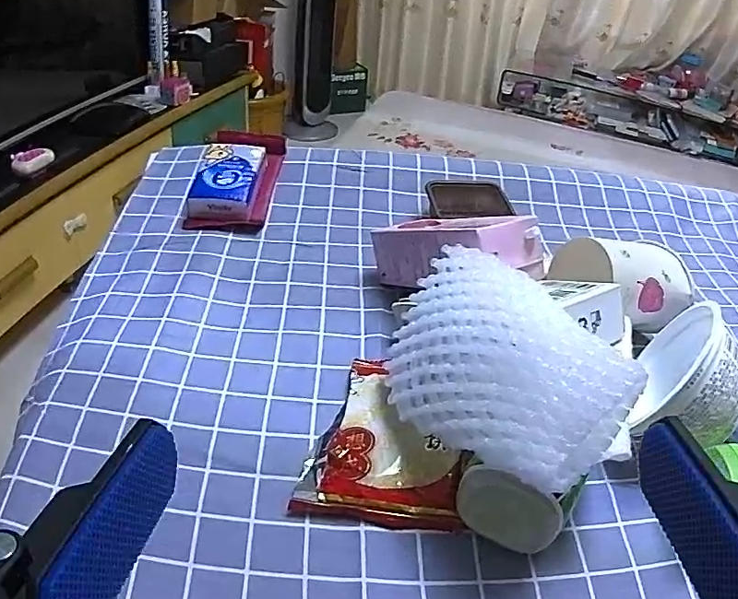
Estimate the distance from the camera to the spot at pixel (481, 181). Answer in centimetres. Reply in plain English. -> It's roughly 48.8 cm from the lens.
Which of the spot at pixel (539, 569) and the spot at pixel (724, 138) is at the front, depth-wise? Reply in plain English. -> The spot at pixel (539, 569).
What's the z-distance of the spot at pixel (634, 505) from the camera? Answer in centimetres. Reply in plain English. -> 26.0 cm or so.
